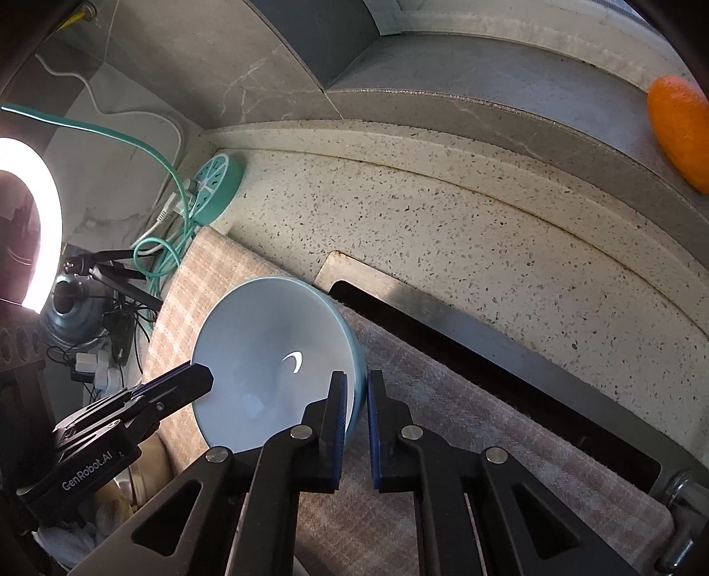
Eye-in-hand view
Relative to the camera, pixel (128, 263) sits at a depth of 38.3 cm.
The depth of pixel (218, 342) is 15.2 cm.
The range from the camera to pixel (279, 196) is 29.0 cm.
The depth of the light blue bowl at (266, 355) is 15.8 cm.
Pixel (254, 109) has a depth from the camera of 24.9 cm.
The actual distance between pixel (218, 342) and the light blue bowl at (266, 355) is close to 3.2 cm.
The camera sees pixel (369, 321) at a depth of 18.3 cm.
